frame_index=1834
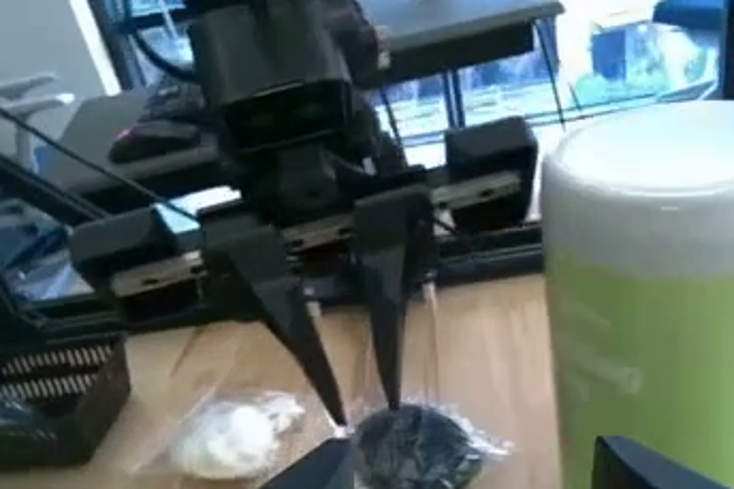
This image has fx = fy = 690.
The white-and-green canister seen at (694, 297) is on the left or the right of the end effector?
right
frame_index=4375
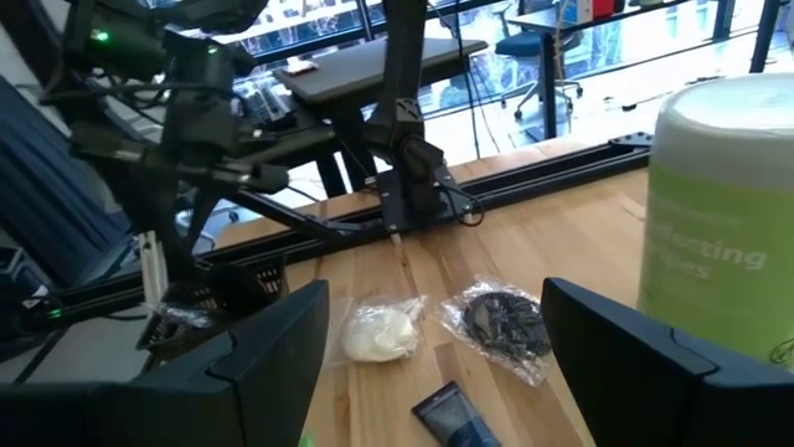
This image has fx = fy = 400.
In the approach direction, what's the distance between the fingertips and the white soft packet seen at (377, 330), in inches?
9.5 inches
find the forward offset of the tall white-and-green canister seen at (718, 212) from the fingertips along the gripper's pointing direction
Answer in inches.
4.7 inches
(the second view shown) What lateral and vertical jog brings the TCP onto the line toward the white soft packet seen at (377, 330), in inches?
left by 1.5 inches and down by 7.2 inches
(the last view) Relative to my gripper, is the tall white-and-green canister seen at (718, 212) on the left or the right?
right
